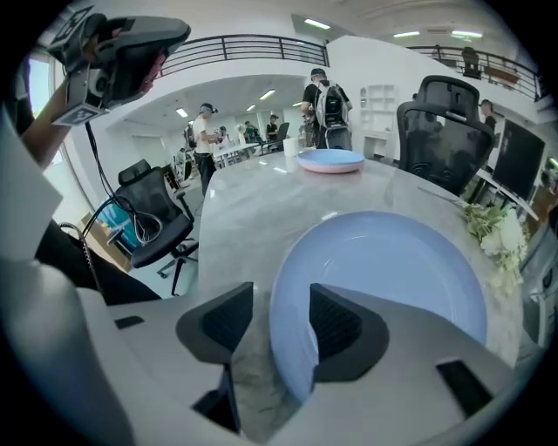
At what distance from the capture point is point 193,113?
11.445 feet

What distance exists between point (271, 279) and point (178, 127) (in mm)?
6340

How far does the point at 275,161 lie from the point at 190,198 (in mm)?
2973

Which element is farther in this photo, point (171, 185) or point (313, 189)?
point (171, 185)

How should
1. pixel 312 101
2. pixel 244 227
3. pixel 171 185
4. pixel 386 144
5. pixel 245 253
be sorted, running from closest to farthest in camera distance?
pixel 245 253, pixel 244 227, pixel 312 101, pixel 386 144, pixel 171 185

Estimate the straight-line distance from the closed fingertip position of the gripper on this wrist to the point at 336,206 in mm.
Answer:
218

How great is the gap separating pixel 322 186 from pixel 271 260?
25.4 centimetres

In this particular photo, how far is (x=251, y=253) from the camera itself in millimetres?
198

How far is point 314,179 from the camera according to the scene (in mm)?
388

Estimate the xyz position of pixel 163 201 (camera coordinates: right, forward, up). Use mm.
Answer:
(-1047, 961, 157)

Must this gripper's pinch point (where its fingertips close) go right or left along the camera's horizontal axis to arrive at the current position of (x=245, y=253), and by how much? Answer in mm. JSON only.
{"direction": "left", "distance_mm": 45}

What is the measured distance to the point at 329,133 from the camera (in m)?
1.278

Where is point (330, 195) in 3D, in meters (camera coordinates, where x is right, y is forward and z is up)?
(0.124, 0.301, 0.056)

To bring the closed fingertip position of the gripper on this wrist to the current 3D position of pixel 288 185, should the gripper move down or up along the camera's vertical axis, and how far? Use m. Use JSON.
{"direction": "up", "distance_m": 0.150}

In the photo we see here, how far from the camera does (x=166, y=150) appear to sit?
3.838m

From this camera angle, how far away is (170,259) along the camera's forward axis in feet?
3.663

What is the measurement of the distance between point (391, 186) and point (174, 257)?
4.592 feet

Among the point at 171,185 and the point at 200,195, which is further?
the point at 171,185

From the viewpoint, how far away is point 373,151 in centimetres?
287.8

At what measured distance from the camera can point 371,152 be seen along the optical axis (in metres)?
2.892

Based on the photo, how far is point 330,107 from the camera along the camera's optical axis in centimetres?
110.6

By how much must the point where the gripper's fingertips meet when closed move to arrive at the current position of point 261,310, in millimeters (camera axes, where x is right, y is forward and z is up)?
(-12, 22, -50)

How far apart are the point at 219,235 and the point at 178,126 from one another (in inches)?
244.07

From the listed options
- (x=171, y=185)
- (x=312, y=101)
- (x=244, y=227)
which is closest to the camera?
(x=244, y=227)

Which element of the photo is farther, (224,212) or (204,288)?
(224,212)

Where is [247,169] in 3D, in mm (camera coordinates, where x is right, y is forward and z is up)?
(-154, 612, 244)

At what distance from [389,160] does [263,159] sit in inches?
134.67
